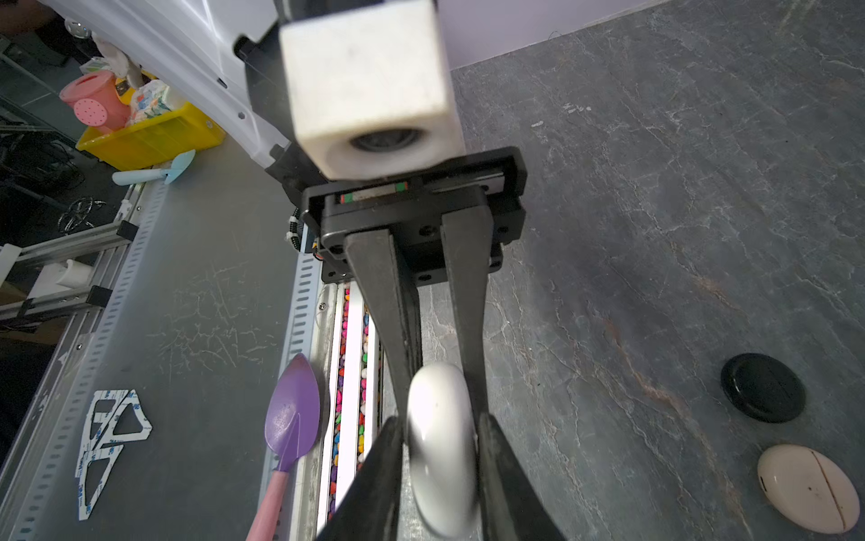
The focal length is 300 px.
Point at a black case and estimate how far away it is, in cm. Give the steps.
Pixel: (762, 388)
Endpoints: (749, 416), (777, 360)
Span in the image = √((777 − 749)² + (416 − 360)²) = 63 px
True span ≈ 5.0 cm
Distance from the camera = focal length × true span ÷ span in the image = 300 × 5.0 ÷ 63 = 23.8 cm
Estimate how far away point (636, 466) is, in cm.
25.7
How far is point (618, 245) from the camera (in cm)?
33.4
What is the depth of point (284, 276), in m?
0.440
